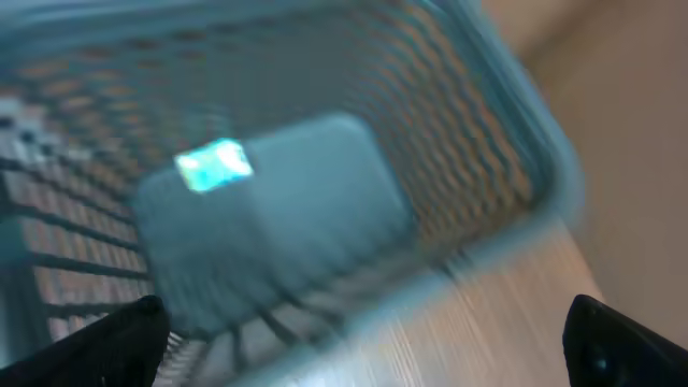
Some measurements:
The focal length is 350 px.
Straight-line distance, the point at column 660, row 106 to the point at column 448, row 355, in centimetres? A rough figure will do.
Just about 47 cm.
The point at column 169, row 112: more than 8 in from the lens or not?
yep
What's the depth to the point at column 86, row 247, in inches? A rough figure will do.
Approximately 11 in.
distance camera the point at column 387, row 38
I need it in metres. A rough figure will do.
0.41 m, roughly.
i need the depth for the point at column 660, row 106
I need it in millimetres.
Maybe 500 mm.
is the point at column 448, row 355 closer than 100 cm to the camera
yep
